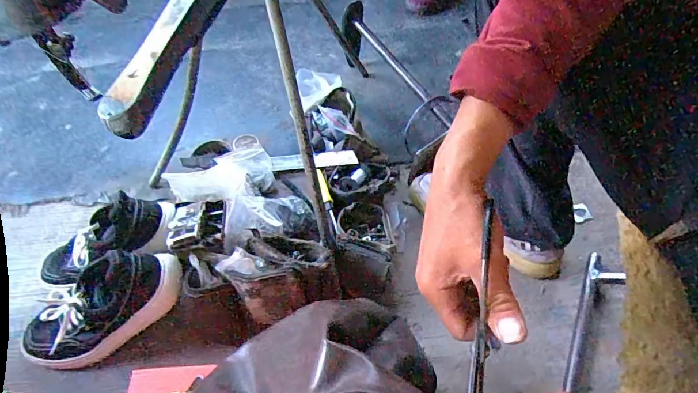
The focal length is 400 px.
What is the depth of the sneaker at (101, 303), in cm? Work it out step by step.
Opposite edges: (29, 361), (174, 256)
Real size parallel to the image plane ≈ 25.1 cm
Apparent size = √((174 - 29)² + (361 - 256)²) = 179 px
Depth = focal length · real size / apparent size = 400 · 25.1 / 179 = 56.1 cm
